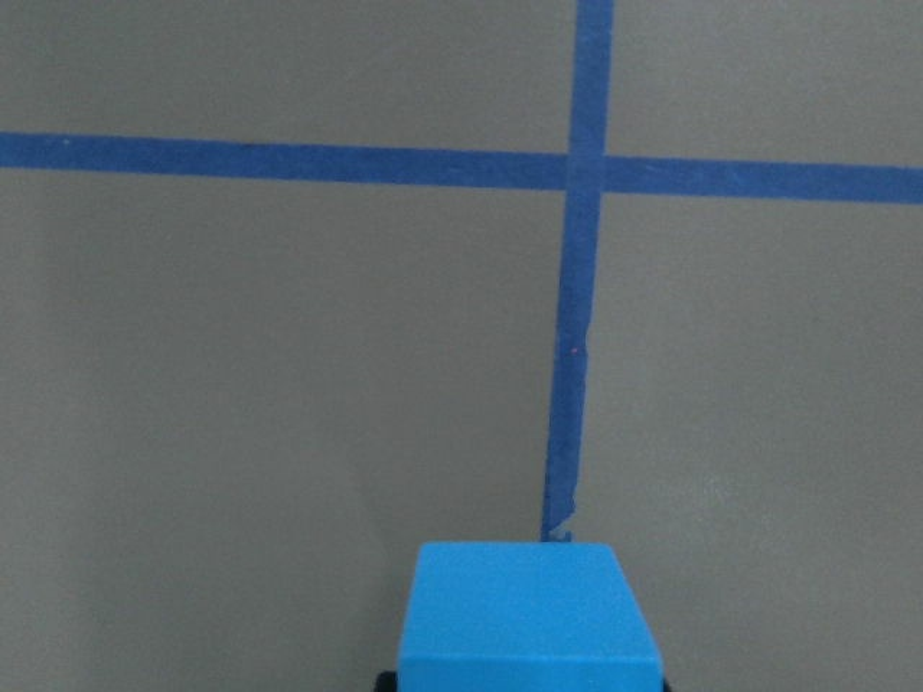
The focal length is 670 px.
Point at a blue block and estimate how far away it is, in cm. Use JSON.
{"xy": [505, 616], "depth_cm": 13.2}
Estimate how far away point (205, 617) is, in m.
0.213
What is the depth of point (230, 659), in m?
0.215
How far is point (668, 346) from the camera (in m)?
0.194
